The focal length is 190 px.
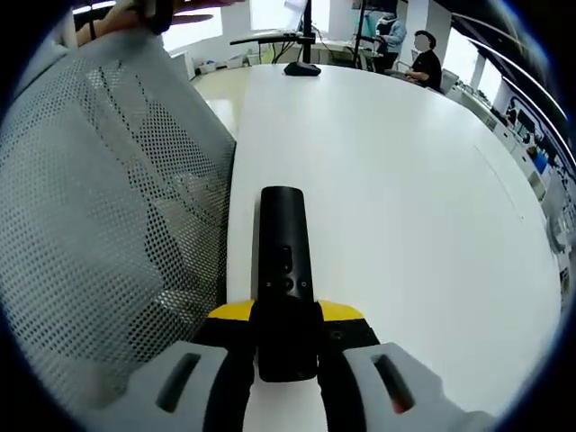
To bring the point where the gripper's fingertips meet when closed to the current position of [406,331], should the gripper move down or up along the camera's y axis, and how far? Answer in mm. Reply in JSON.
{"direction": "down", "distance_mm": 38}

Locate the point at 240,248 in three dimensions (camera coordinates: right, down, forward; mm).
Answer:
(-37, 27, 152)

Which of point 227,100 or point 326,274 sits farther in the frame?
point 227,100

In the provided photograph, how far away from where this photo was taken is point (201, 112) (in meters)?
0.186

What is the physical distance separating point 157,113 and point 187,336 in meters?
0.203

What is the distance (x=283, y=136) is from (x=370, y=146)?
4.76 inches

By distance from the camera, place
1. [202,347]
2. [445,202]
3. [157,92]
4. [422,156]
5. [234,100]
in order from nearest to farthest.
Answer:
[202,347]
[157,92]
[445,202]
[422,156]
[234,100]

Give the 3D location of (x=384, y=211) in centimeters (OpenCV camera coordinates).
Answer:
(9.9, -0.4, 17.1)

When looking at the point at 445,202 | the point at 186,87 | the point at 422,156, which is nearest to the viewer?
the point at 186,87

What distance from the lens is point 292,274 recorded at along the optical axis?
4.80 inches

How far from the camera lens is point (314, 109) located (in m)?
0.288

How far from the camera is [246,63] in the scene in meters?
3.349

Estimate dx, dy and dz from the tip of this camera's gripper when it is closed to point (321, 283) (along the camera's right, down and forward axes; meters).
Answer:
(0.016, -0.004, 0.009)

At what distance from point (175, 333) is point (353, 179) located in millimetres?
227

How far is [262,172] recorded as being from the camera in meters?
0.200

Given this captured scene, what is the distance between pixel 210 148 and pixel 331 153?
0.147 metres

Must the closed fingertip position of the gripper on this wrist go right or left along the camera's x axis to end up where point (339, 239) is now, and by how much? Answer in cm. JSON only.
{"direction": "right", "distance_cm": 3.4}

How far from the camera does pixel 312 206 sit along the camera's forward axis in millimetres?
176

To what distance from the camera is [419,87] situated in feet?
1.702

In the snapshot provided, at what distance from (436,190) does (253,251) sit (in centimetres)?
23.4

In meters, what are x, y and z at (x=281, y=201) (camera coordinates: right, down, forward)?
(-0.004, -0.012, 0.151)

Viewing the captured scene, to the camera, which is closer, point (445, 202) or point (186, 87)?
point (186, 87)

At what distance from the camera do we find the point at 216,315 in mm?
85

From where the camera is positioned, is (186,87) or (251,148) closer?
(186,87)

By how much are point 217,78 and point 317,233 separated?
169.37 inches

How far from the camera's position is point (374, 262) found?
0.473ft

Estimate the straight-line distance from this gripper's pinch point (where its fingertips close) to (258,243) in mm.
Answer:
54
